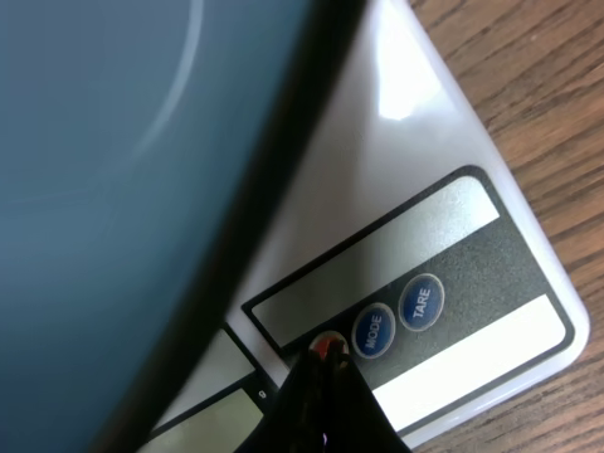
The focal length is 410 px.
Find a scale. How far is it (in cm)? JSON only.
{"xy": [407, 263], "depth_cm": 10.1}
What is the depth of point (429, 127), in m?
0.094
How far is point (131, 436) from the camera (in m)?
0.116
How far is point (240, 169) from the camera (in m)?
0.101
